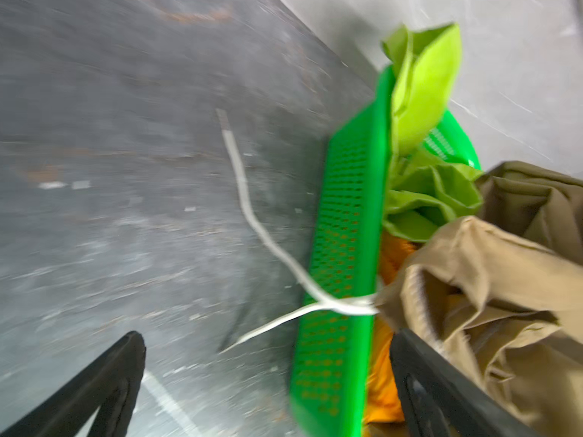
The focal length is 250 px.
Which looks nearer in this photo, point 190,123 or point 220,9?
point 190,123

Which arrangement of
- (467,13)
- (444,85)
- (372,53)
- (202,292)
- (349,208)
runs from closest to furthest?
(202,292)
(349,208)
(444,85)
(467,13)
(372,53)

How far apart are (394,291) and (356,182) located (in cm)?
10.2

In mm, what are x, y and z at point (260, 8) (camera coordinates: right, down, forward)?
(-35, -217, 268)

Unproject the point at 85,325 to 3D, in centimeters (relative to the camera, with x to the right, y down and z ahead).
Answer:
(-12.8, 6.2, 14.9)

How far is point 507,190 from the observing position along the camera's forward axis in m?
0.23

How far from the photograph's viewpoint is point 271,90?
0.877 feet

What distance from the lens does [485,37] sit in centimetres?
34.2

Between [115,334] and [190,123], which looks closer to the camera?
[115,334]

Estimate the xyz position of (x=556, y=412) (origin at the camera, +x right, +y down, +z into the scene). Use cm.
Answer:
(17.4, 12.0, 19.3)

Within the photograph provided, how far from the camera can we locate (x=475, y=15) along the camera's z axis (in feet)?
1.04

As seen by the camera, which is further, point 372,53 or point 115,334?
point 372,53

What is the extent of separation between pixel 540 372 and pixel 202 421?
243mm

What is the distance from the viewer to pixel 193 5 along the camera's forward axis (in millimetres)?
215

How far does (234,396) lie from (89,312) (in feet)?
0.42

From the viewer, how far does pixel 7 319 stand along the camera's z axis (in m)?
0.13

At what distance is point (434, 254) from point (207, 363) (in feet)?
0.58

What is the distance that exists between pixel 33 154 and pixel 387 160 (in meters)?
0.24

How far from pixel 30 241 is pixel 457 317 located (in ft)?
0.83

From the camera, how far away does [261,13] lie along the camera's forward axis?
268 mm

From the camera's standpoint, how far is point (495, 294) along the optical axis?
0.18 meters

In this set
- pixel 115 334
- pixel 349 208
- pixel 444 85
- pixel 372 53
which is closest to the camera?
pixel 115 334

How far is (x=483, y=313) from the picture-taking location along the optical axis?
183 millimetres
